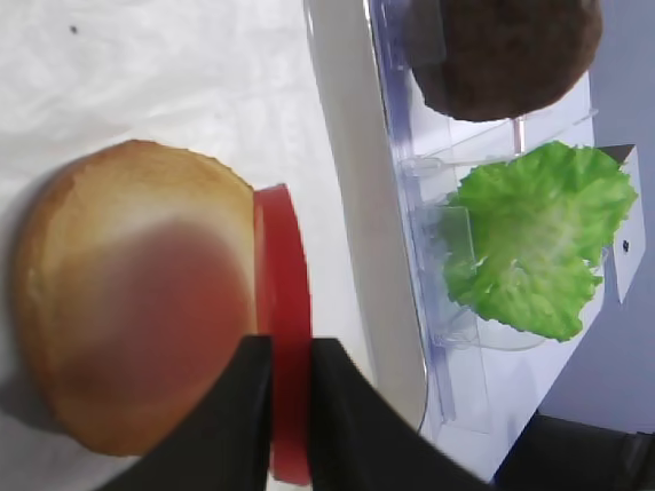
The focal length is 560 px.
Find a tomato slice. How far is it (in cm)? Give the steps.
Location: (283, 287)
Edges: (278, 186), (291, 483)
Apparent span = √((291 - 278)² + (483 - 186)²) = 297 px
Actual span ≈ 6.1 cm
Distance from the camera = focal length × actual span / apparent span = 560 × 6.1 / 297 = 11.5 cm
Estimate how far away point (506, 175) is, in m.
0.30
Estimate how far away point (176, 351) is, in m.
0.17
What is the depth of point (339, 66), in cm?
24.7
